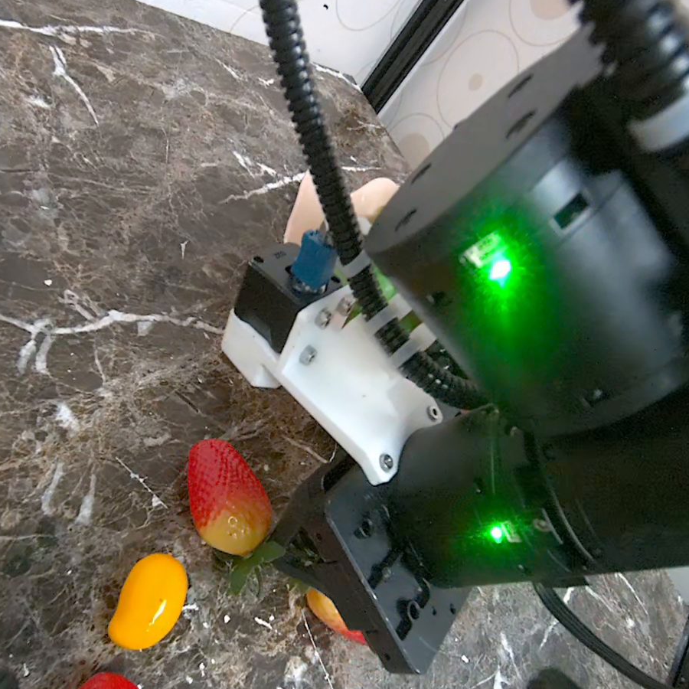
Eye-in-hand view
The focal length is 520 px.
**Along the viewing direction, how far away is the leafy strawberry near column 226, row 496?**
24.6 cm.

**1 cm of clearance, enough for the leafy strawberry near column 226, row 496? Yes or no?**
No.

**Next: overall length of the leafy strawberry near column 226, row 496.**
6.0 cm.

